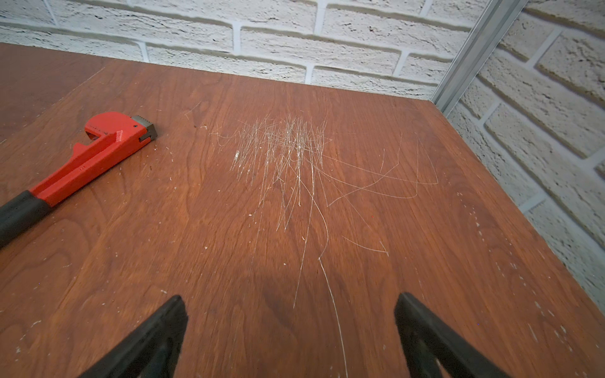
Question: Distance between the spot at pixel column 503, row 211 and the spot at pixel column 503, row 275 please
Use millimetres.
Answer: Approximately 92 millimetres

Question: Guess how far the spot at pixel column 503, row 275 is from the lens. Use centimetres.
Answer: Approximately 20.0 centimetres

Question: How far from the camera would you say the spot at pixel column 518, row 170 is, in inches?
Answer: Approximately 12.1 inches

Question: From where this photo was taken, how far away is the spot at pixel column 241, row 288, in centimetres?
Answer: Approximately 16.6 centimetres

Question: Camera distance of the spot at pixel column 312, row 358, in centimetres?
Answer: Approximately 14.4 centimetres

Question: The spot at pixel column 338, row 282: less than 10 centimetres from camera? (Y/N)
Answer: N

